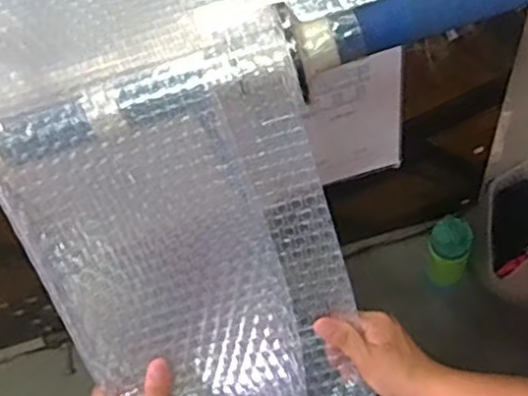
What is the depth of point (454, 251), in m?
1.13
